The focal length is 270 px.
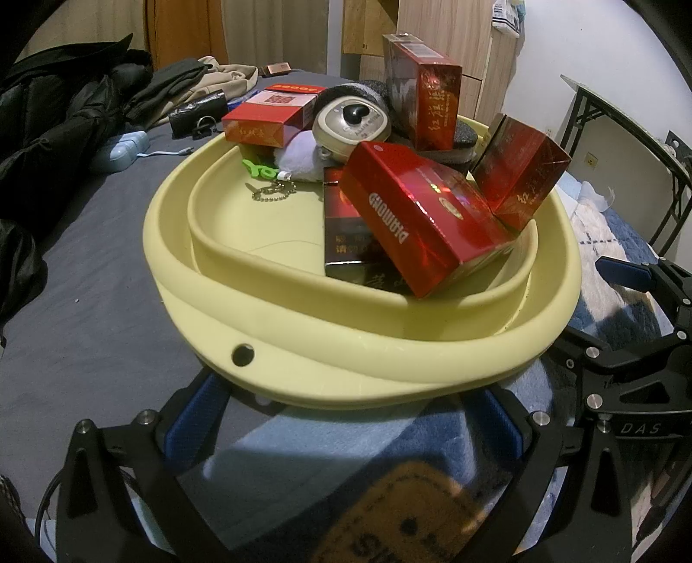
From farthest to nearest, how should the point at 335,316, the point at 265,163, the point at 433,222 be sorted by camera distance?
1. the point at 265,163
2. the point at 335,316
3. the point at 433,222

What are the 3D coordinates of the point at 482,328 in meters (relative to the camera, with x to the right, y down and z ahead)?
(0.060, 0.020, 0.102)

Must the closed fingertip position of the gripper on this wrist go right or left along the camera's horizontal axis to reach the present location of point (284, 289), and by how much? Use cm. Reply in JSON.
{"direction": "left", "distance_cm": 2.2}

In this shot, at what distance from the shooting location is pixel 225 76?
323 mm

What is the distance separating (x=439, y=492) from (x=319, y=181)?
0.184 metres

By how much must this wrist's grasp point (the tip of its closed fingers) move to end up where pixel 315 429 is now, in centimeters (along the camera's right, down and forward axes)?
(-1.0, 2.1, -4.1)

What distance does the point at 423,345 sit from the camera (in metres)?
0.075

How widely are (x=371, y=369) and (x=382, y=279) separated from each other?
4.4 centimetres

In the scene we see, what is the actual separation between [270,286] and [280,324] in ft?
0.088

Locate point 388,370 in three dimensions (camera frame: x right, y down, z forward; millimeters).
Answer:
(13, 25, 73)

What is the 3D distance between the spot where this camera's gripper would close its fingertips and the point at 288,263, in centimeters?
5.4

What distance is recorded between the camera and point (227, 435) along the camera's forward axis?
3.42 inches

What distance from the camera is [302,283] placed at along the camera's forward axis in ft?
0.316

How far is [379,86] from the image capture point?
157 mm

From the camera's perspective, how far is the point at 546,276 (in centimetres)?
11.1

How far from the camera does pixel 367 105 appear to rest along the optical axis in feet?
0.449

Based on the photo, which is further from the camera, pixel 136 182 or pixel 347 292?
pixel 136 182

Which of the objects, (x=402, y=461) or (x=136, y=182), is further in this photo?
(x=136, y=182)

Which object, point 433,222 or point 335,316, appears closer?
point 433,222

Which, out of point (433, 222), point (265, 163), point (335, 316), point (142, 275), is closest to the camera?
point (433, 222)

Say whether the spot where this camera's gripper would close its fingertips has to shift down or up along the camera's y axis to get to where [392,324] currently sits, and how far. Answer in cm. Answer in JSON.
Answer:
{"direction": "up", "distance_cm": 2.0}

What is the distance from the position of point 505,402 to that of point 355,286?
0.227 feet

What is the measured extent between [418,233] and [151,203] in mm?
152

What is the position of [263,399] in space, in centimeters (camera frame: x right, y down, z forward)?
(-3.3, 4.8, 9.8)

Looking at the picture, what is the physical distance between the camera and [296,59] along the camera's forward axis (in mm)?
1385

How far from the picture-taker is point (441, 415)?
92 mm

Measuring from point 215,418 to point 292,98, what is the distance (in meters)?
0.219
